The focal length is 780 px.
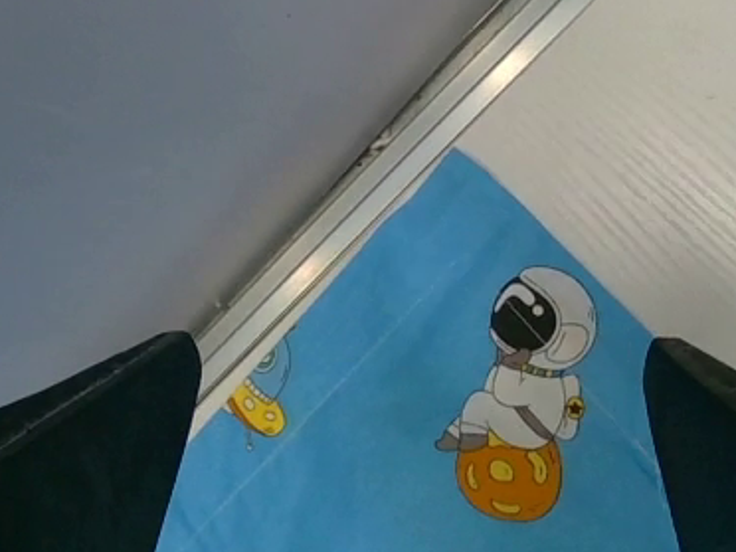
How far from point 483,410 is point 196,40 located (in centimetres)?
15.1

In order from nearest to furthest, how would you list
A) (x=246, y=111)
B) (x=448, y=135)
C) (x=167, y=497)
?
(x=167, y=497) < (x=246, y=111) < (x=448, y=135)

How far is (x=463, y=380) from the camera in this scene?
271mm

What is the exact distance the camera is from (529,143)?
266 mm

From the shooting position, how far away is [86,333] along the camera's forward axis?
1.017ft

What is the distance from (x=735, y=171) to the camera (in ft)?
0.79

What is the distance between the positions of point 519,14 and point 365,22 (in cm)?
6.5

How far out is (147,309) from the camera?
0.33m

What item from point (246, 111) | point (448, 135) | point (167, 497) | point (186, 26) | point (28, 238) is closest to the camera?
point (167, 497)

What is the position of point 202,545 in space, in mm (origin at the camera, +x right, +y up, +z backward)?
(-63, -104, -308)

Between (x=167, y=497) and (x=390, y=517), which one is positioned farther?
(x=390, y=517)

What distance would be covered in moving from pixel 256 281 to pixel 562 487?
0.513 feet

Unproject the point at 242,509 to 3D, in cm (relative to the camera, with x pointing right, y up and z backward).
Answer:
(-4.7, -8.9, -30.2)

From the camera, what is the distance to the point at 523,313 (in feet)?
0.87

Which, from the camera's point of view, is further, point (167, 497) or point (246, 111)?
point (246, 111)

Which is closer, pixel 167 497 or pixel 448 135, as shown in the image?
pixel 167 497

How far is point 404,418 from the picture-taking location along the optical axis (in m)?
0.28

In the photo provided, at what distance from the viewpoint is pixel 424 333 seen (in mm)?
278

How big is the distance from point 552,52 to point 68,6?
0.519 feet

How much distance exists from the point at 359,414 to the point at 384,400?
1.1 cm

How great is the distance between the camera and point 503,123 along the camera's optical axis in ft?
0.89

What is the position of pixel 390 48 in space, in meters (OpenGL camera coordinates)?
(0.009, 0.084, -0.284)

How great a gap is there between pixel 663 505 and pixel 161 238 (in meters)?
0.20
